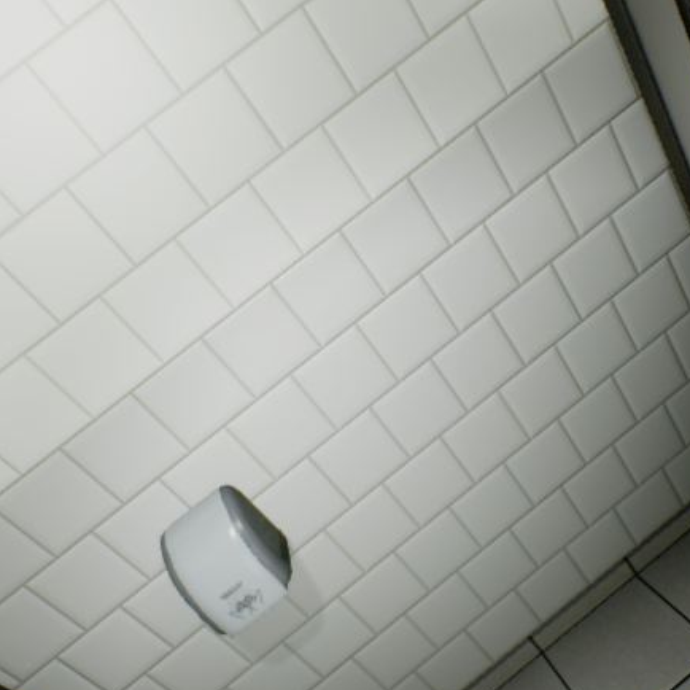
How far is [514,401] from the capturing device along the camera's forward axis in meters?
1.74

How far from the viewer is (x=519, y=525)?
1877 millimetres

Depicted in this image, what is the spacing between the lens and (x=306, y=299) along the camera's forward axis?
58.8 inches

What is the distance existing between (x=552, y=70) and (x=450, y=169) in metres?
0.41

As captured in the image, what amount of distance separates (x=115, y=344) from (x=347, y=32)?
1.04 metres

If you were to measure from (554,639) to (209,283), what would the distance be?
1943 mm

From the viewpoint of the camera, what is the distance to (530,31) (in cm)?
145

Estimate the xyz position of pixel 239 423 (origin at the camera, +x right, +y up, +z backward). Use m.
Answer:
(-0.32, -0.24, -1.54)

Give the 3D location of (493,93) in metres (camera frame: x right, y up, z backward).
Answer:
(0.43, 0.72, -1.47)

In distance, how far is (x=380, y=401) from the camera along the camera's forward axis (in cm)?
163

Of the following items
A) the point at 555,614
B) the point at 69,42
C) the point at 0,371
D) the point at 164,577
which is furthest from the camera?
the point at 555,614

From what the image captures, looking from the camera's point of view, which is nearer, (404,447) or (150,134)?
(150,134)

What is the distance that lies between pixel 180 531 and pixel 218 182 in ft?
3.31

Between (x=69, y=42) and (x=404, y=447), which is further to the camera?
(x=404, y=447)

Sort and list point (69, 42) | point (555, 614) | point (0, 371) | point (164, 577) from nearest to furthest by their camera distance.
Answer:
point (69, 42), point (0, 371), point (164, 577), point (555, 614)

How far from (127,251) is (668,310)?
178 cm

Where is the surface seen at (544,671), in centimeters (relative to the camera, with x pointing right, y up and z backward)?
(79, -130, -198)

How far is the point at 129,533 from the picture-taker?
1544mm

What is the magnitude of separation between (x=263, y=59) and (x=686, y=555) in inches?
91.6

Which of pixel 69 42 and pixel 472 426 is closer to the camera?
pixel 69 42

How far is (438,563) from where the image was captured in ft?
6.02

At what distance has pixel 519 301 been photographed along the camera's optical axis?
1652 millimetres

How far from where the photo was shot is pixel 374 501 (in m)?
1.71
